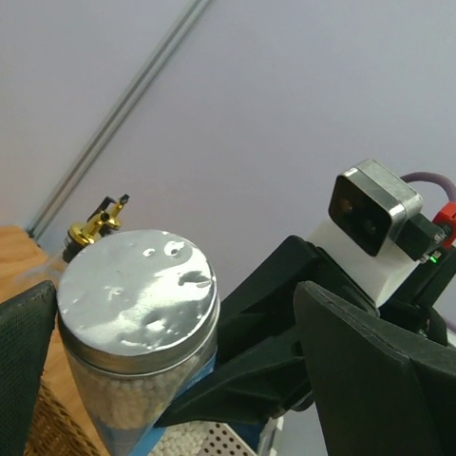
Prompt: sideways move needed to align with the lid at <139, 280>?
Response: About 1.4 cm left, I think.

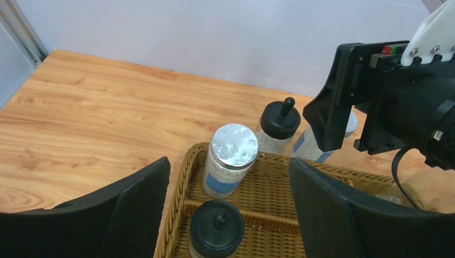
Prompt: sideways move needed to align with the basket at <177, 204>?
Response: About 7.5 cm left, I think.

